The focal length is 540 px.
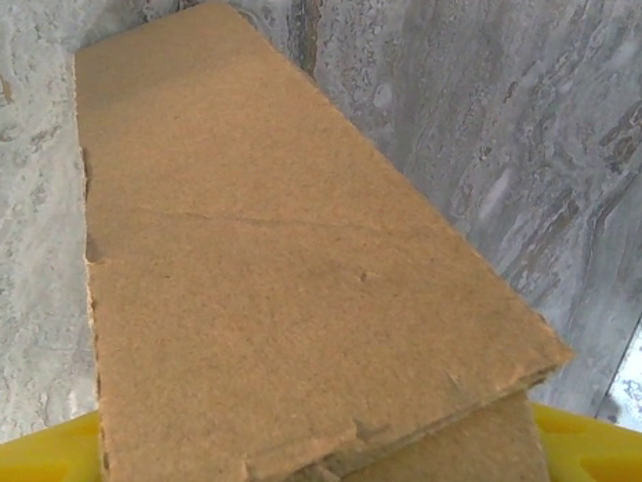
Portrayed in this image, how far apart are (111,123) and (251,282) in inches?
2.59

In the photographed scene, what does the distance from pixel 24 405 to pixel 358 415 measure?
0.693 ft

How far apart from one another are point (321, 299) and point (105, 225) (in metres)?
0.04

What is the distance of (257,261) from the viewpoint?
8.3 centimetres

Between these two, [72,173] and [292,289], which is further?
[72,173]

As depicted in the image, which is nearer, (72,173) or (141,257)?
(141,257)

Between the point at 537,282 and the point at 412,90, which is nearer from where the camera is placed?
the point at 412,90

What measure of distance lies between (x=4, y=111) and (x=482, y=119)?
0.21 meters

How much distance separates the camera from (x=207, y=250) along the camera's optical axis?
86mm

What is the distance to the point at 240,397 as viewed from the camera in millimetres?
67

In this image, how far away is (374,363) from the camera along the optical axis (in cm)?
6.9

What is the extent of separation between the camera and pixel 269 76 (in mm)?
130

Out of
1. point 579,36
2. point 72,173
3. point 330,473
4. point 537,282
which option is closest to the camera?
point 330,473

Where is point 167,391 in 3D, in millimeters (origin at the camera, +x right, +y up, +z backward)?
(-19, -19, -68)

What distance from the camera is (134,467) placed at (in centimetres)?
6.3

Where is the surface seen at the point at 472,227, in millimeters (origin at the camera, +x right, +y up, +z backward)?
(90, 8, -322)

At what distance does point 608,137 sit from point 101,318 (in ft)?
1.16

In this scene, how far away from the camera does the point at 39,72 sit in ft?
0.54

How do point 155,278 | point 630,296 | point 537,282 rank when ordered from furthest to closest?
point 630,296 > point 537,282 > point 155,278

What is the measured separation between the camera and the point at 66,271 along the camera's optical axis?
0.670 ft

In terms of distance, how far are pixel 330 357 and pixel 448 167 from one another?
23.0cm

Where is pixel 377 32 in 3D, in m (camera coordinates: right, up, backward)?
(0.023, 0.085, -0.219)

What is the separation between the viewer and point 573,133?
0.33 metres
